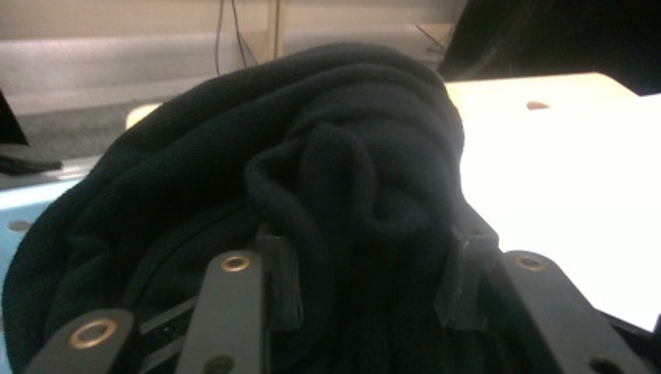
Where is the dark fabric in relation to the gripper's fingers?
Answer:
Part of the fabric is bunched up between the gripper's two fingers.
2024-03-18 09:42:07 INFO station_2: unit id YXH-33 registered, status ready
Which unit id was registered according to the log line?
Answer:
YXH-33
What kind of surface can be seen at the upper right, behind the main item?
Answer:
A light wood-coloured tabletop
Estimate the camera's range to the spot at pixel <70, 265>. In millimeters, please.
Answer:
88 mm
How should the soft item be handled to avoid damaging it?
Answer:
Grip it gently and lift slowly, without tugging
